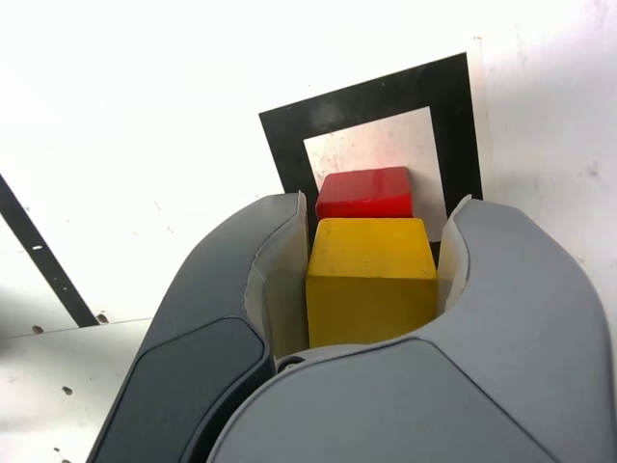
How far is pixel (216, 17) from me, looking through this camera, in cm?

About 17.0cm.

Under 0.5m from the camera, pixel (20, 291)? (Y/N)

Y.

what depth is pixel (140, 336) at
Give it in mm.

About 273mm.

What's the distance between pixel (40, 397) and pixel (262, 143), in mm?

About 320mm.

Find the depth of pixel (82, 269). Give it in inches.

About 10.0in.

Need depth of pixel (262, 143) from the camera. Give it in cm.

About 19.2cm.

